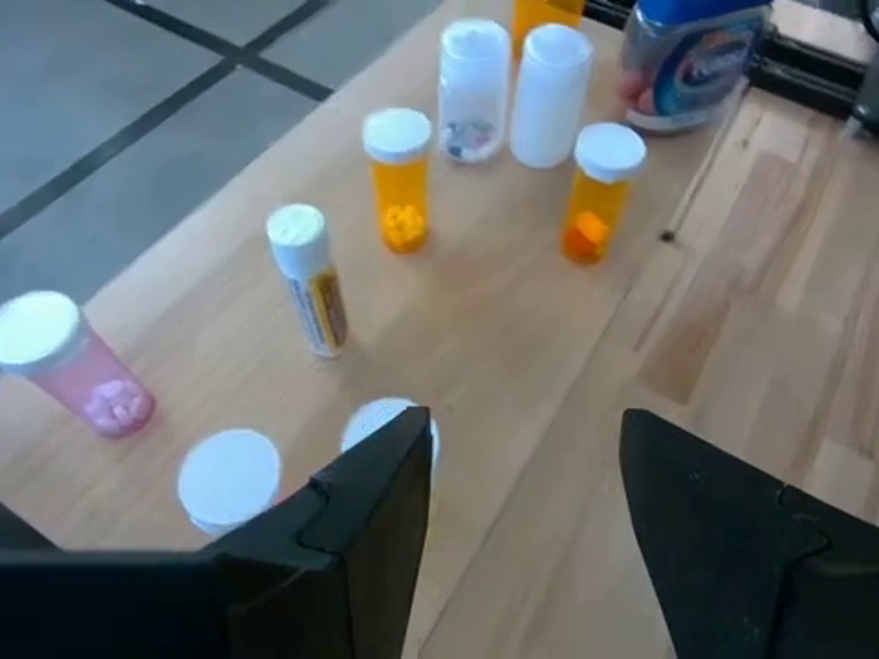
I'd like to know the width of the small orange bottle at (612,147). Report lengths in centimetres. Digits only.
2.3
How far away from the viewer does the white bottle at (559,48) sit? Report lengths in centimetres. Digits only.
26.9
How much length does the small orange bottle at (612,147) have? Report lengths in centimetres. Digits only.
6.2
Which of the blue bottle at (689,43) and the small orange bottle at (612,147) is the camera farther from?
blue bottle
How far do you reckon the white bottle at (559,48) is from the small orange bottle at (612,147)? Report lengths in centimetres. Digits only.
7.0
